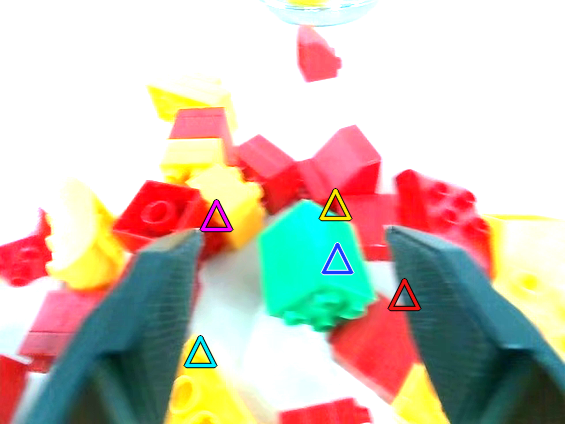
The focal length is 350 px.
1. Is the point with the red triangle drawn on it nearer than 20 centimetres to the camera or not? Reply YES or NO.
YES
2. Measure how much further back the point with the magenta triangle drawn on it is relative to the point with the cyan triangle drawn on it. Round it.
3 centimetres
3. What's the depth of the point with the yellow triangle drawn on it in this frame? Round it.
17 centimetres
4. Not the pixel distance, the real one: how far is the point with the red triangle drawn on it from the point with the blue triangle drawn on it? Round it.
3 centimetres
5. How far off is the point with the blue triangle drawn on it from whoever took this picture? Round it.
12 centimetres
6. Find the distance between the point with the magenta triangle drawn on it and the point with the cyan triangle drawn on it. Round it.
6 centimetres
